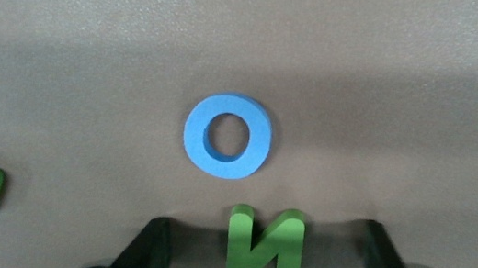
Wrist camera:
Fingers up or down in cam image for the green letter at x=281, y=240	up
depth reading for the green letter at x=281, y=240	13.8 cm
